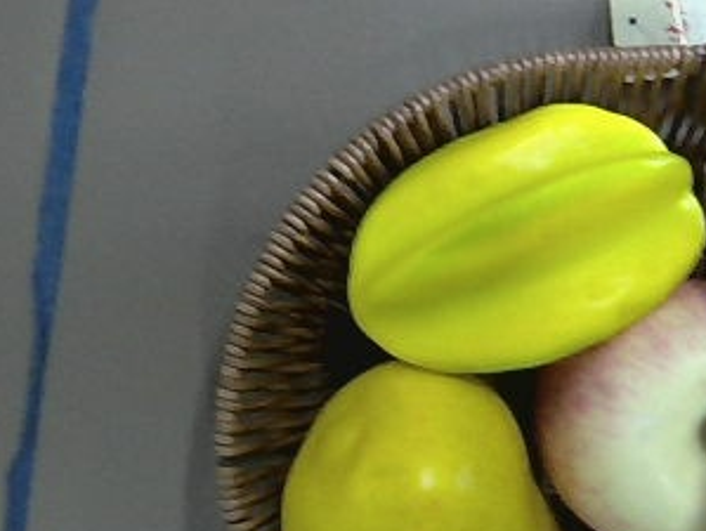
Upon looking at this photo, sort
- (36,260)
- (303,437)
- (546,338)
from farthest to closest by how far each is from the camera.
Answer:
(36,260) → (303,437) → (546,338)

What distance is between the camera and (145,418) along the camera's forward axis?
0.359m

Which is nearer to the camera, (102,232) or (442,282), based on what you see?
(442,282)

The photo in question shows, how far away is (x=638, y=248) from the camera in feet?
0.965

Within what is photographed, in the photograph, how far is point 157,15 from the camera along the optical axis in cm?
35.6

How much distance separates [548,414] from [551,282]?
3.5 cm

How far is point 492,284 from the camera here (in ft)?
0.967

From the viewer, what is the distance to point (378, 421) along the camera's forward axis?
29.4 centimetres

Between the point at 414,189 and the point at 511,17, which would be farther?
the point at 511,17

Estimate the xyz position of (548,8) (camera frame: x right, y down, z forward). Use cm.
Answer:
(6.6, -8.7, 37.4)

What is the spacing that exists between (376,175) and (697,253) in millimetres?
87

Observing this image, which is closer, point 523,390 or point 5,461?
point 523,390

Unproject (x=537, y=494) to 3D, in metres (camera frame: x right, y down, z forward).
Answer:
(0.048, 0.060, 0.302)

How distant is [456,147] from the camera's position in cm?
31.0

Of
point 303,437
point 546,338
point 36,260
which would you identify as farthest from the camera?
point 36,260

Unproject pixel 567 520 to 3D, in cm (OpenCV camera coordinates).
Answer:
(5.8, 6.9, 31.4)

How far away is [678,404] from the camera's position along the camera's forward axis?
0.939 feet

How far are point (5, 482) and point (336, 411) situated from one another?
0.123 m

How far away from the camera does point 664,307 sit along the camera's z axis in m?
0.296

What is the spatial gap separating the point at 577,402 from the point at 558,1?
0.490 feet

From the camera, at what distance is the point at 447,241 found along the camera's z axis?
0.295 meters

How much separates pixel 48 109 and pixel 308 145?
0.287ft

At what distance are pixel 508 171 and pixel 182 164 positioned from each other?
11.5 centimetres
